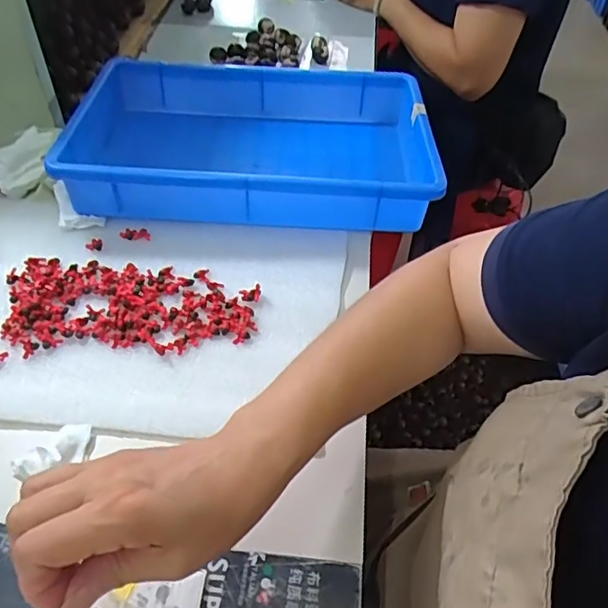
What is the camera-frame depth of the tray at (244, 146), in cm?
59.2
